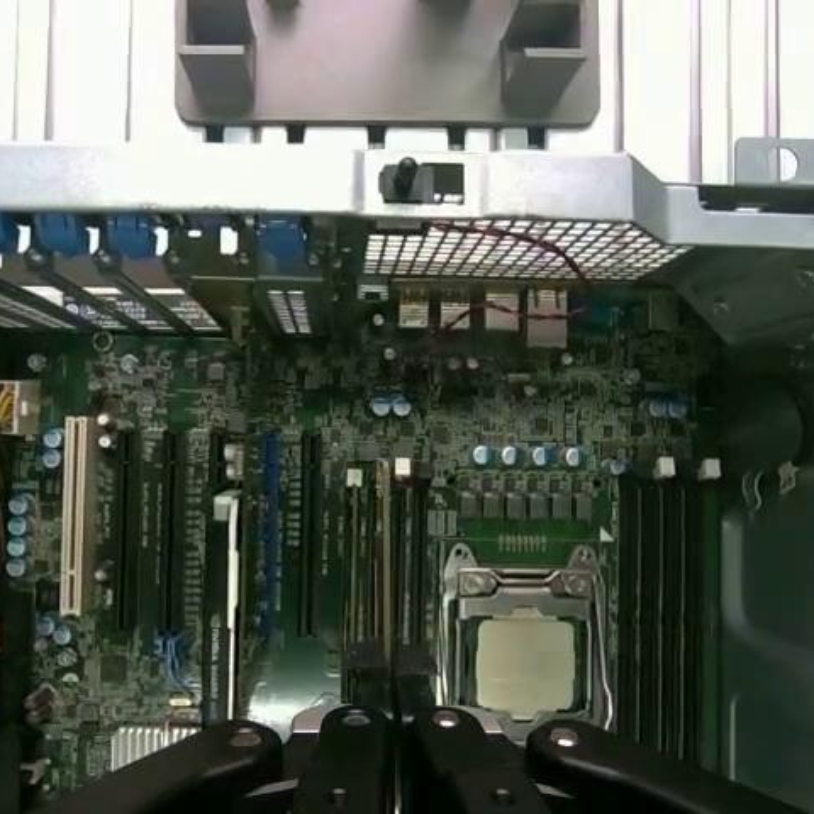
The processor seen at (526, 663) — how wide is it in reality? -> 4.4 cm
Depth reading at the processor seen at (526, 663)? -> 29.4 cm
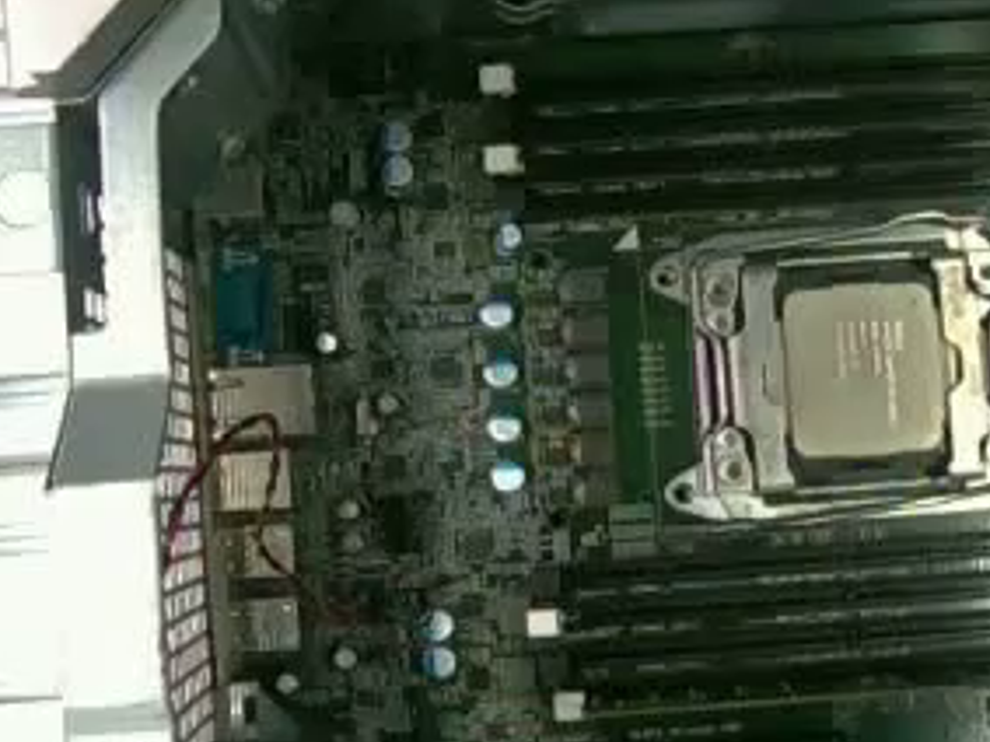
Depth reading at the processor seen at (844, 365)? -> 35.2 cm
